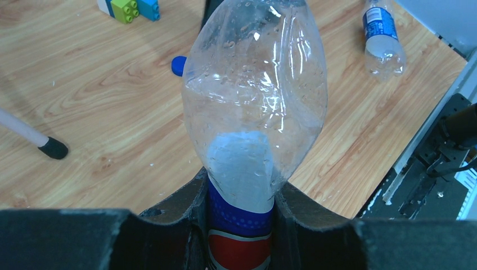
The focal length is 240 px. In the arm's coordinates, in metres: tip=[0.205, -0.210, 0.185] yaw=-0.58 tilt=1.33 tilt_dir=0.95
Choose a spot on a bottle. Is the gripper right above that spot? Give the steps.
Bottle: pixel (255, 94)
Going straight down, the gripper lands at: (240, 165)
Gap right in the image: about -0.010 m, after correcting for the viewing angle (in raw pixels, the point is right of the landing spot)
Gap up in the image: about -0.004 m
Image right, in the arm's axes = (cos(yaw), sin(yaw)) = (cos(-0.58), sin(-0.58)) = (0.836, -0.548)
Image up, in the arm's axes = (-sin(yaw), cos(yaw)) = (0.548, 0.836)
Move = gap right * image right + gap up * image up = -0.010 * (0.836, -0.548) + (-0.004) * (0.548, 0.836) = (-0.011, 0.002) m
New position = tip + move = (0.205, -0.210) + (-0.011, 0.002) = (0.194, -0.208) m
Distance to move = sqrt((-0.011)^2 + 0.002^2) = 0.011 m
Lined up (within 0.02 m)? 0.011 < 0.02, so yes
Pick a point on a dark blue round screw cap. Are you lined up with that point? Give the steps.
Dark blue round screw cap: pixel (178, 63)
Going straight down, the gripper lands at: (240, 165)
Gap right in the image: about -0.069 m
Gap up in the image: about 0.204 m
Image right, in the arm's axes = (cos(yaw), sin(yaw)) = (cos(-0.58), sin(-0.58)) = (0.836, -0.548)
Image up, in the arm's axes = (-sin(yaw), cos(yaw)) = (0.548, 0.836)
Move = gap right * image right + gap up * image up = -0.069 * (0.836, -0.548) + 0.204 * (0.548, 0.836) = (0.054, 0.208) m
New position = tip + move = (0.205, -0.210) + (0.054, 0.208) = (0.259, -0.002) m
Distance to move = sqrt(0.054^2 + 0.208^2) = 0.215 m
Lined up (within 0.02 m)? 0.215 >= 0.02, so no
